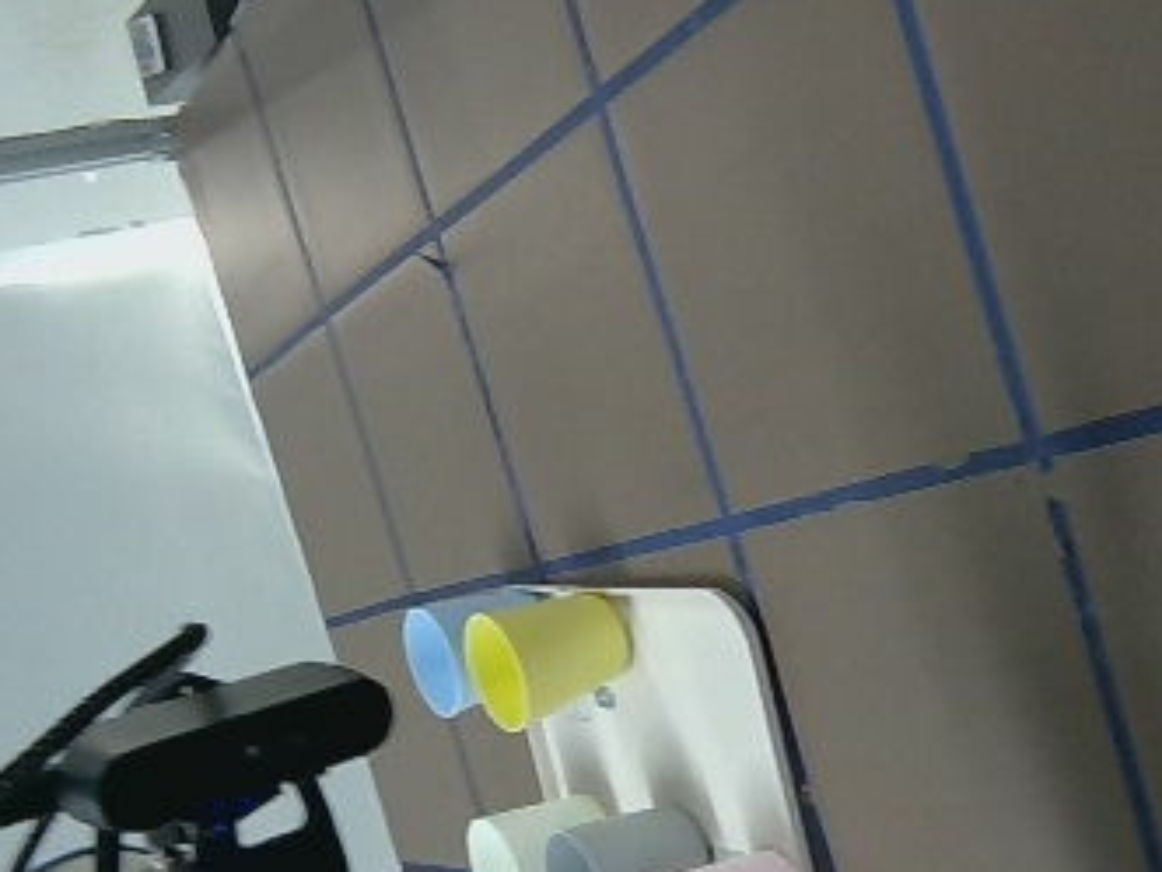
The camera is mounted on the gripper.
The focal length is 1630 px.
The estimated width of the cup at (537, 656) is 6 cm.
